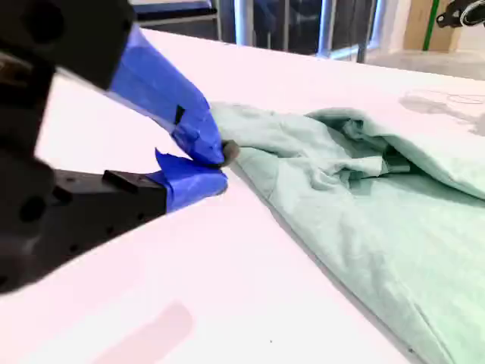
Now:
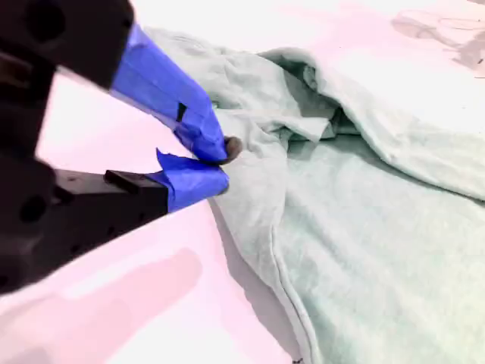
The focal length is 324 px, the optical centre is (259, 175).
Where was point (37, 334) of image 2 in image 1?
out of view
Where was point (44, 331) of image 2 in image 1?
out of view
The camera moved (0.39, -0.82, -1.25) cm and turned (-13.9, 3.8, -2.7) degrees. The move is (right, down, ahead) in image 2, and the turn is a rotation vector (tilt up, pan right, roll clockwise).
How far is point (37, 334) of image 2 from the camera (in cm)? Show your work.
Same point in image 1: out of view, so can't triangulate
Depth ≈ 13.1 cm
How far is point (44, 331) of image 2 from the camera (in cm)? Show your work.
Same point in image 1: out of view, so can't triangulate
Depth ≈ 13.2 cm
